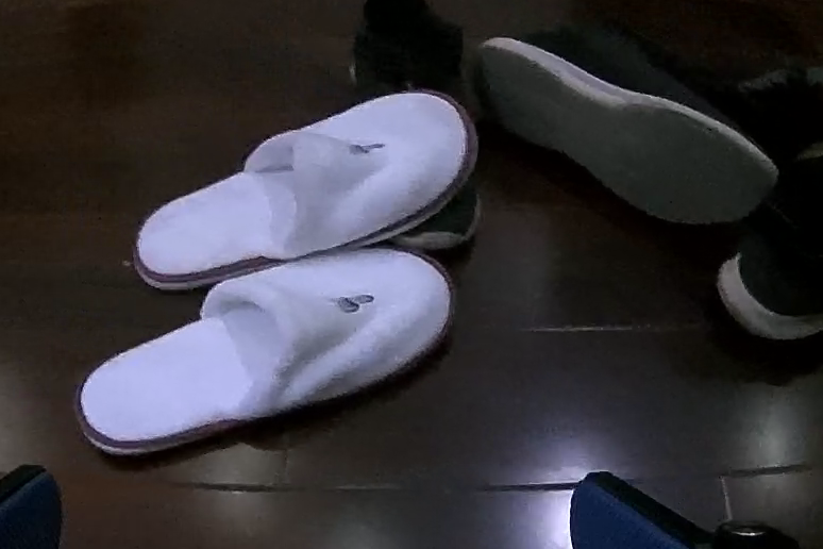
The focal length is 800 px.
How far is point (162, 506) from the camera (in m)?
0.49
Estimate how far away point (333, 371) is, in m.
0.51
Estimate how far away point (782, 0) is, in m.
0.81
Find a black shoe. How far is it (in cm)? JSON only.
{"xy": [403, 46], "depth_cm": 63.7}
